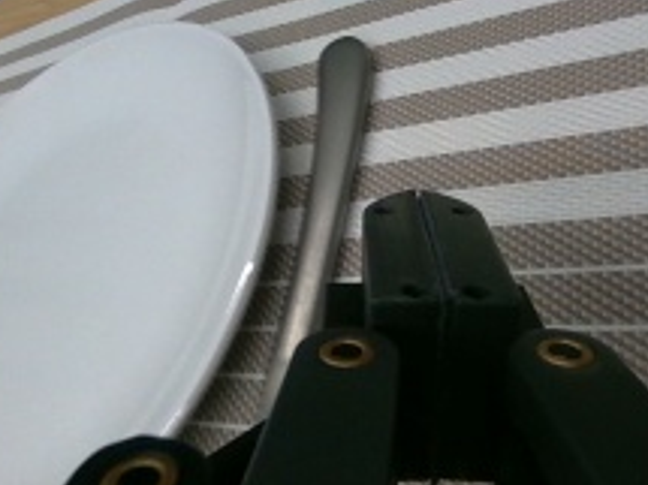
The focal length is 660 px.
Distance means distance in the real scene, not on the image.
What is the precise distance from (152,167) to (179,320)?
6.8 cm

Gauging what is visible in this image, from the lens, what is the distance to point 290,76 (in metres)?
0.215

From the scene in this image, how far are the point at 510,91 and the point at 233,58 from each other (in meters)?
0.088

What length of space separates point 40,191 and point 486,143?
0.576 ft

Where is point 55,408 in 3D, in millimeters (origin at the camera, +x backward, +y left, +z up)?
(-190, 76, -47)

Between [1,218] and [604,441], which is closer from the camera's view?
[604,441]

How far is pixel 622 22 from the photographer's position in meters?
0.156

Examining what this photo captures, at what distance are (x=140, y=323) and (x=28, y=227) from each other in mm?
88

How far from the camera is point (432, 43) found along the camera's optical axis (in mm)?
187

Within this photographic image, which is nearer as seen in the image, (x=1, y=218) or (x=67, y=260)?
(x=67, y=260)

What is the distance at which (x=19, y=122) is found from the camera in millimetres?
273

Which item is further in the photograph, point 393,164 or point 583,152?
point 393,164

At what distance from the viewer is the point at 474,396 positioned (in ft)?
0.255

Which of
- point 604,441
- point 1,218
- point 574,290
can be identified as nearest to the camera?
point 604,441

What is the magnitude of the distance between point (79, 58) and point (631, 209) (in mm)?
217

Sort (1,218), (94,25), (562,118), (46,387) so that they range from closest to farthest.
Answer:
(562,118), (46,387), (1,218), (94,25)

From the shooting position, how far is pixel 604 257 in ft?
0.433

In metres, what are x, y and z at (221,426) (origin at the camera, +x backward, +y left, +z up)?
(-0.163, 0.025, -0.045)

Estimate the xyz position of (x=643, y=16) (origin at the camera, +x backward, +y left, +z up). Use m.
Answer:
(-0.153, -0.077, 0.055)

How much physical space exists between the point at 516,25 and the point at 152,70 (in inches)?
5.15

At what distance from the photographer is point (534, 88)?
0.160 metres

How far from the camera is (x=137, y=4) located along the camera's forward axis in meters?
0.300

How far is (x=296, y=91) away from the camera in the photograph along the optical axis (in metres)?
0.210
